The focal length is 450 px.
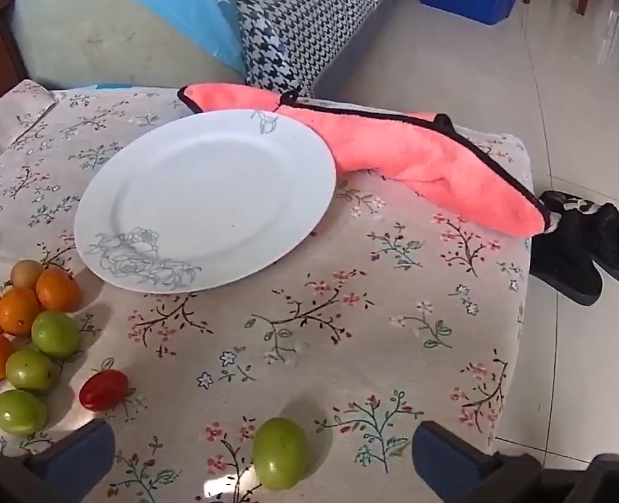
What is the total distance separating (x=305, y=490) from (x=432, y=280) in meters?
0.16

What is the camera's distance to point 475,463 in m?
0.09

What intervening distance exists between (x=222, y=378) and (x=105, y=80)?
0.45 m

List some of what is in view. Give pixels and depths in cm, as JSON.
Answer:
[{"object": "pink towel", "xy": [442, 168], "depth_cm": 32.7}, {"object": "lone green fruit", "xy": [280, 452], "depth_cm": 20.1}, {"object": "white plate", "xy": [171, 149], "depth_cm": 38.6}]

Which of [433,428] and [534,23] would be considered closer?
[433,428]

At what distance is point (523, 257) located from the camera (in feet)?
1.06

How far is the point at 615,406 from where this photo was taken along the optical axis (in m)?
0.55

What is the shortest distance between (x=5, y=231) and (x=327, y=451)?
0.33 metres

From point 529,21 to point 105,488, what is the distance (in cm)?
204.6

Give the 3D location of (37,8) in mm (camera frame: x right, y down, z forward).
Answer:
(-330, -328, 451)

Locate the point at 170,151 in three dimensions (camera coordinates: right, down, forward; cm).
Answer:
(-12.0, -9.0, 38.5)

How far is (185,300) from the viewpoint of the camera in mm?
283

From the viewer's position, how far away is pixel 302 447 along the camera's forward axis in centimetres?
20.6

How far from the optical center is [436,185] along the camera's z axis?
339 mm

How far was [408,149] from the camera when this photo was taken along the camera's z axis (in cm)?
33.4

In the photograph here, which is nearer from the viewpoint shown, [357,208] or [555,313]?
[357,208]

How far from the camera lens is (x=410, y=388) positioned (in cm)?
24.5

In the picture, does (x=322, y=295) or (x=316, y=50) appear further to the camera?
(x=316, y=50)
